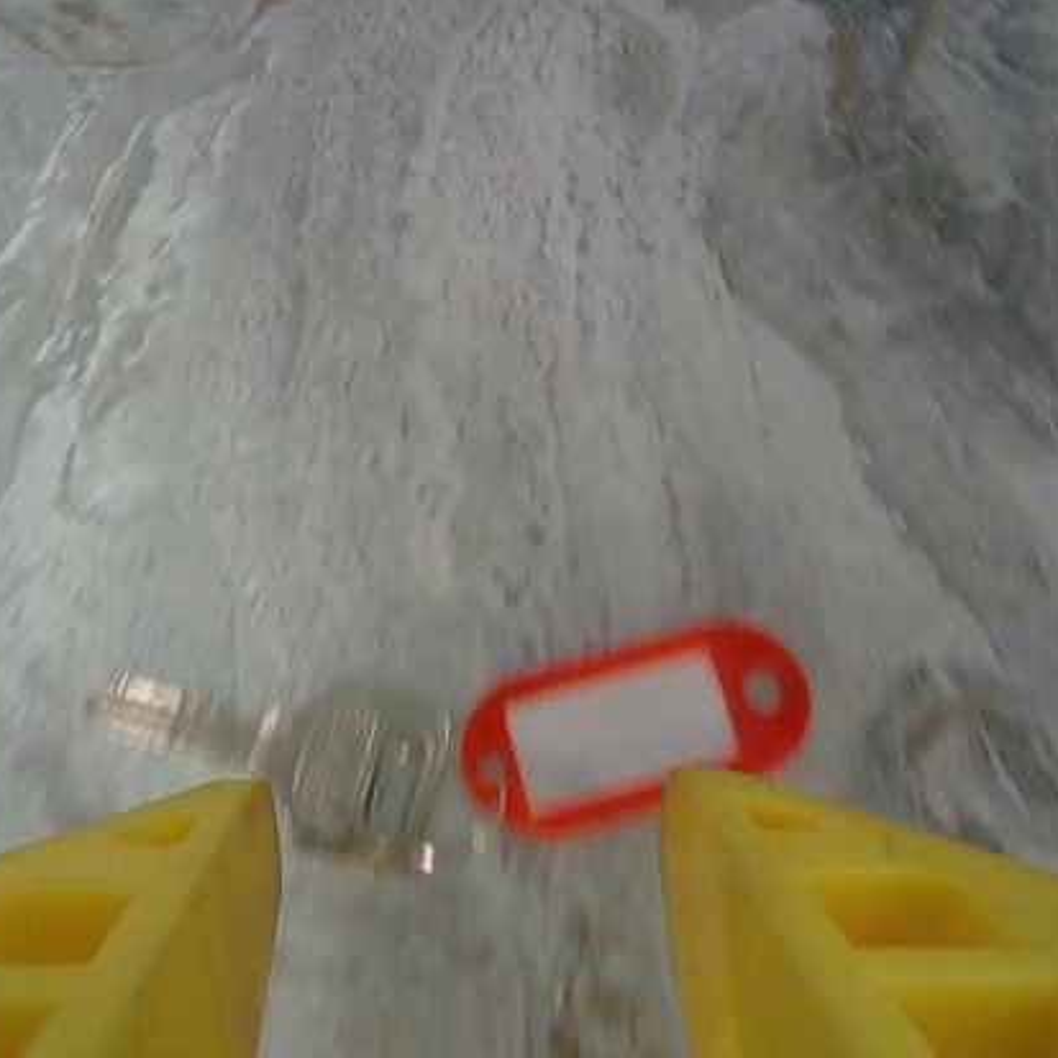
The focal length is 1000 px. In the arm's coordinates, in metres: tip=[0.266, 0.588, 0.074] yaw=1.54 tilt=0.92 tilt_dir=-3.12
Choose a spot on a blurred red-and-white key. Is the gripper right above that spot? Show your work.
Blurred red-and-white key: pixel (623, 726)
Where the gripper would land: (494, 862)
Error right in the image ≈ 0.018 m
Error up in the image ≈ 0.018 m
Image right, in the arm's axes = (cos(yaw), sin(yaw)) = (cos(1.54), sin(1.54)) = (0.031, 1.000)
Image up, in the arm's axes = (-sin(yaw), cos(yaw)) = (-1.000, 0.031)
Move = error right × image right + error up × image up = 0.018 × (0.031, 1.000) + 0.018 × (-1.000, 0.031) = (-0.017, 0.019) m
Target = tip + move = (0.266, 0.588) + (-0.017, 0.019) = (0.249, 0.607) m
Distance to move = √((-0.017)² + 0.019²) = 0.025 m
Lined up (within 0.02 m)? 0.025 ≥ 0.02, so no
